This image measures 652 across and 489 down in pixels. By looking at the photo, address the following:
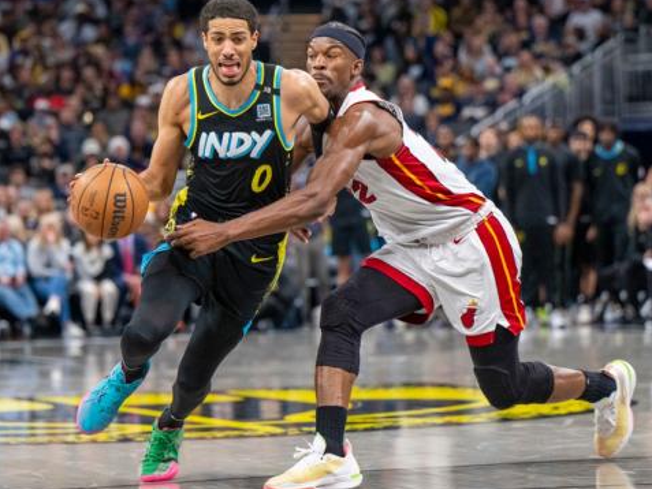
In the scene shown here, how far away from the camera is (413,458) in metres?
6.90

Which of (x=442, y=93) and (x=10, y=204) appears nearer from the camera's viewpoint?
(x=10, y=204)

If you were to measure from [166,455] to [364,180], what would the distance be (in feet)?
4.66

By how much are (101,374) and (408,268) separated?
17.9 ft

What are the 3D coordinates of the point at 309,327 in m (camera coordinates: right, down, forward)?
(-0.18, 0.93, 17.25)

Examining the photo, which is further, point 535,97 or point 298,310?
point 535,97

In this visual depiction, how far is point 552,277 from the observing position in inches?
618

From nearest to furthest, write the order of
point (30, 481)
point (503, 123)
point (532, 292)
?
point (30, 481) < point (532, 292) < point (503, 123)

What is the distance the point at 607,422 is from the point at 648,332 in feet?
26.9

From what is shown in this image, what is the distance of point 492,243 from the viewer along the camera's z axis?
261 inches

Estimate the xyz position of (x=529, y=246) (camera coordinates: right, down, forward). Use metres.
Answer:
(2.07, 0.02, 15.62)

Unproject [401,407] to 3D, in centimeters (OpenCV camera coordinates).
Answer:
(44, 95, 899)

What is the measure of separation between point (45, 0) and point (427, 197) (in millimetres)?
20321

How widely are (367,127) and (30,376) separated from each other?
5.97m

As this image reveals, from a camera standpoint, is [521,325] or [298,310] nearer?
[521,325]

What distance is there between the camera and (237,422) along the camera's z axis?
329 inches

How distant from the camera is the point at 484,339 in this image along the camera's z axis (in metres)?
6.56

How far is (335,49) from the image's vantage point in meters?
6.43

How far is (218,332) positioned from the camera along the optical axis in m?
6.45

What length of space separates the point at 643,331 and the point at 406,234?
8844mm

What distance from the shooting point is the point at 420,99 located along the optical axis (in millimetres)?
21535

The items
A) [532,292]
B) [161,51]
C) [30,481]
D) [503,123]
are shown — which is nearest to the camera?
[30,481]

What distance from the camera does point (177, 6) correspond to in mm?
26069
